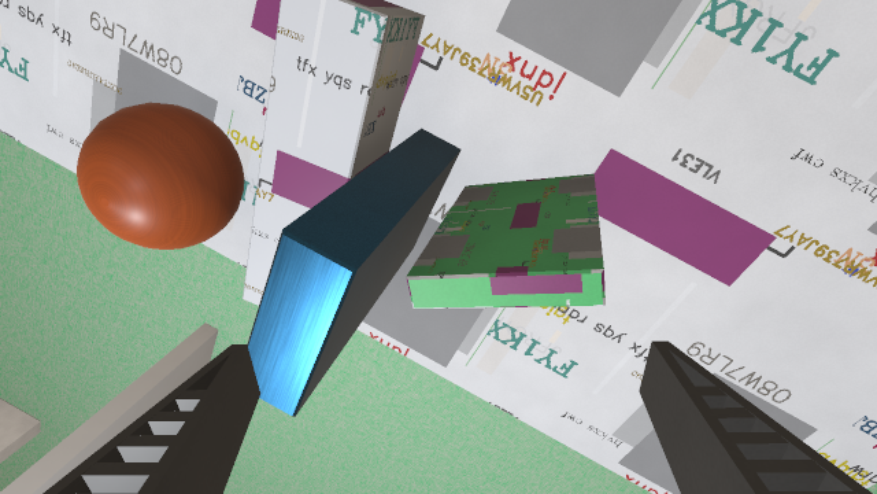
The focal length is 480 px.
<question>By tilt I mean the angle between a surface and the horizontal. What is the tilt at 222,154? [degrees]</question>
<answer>83 deg</answer>
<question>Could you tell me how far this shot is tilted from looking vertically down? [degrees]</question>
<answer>29 deg</answer>
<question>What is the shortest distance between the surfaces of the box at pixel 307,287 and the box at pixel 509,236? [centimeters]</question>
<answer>1 cm</answer>
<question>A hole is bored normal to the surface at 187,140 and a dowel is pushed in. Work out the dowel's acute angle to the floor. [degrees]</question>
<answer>15 deg</answer>
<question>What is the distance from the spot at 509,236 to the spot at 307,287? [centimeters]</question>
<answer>7 cm</answer>
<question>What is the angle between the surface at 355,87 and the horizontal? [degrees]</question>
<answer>0 deg</answer>
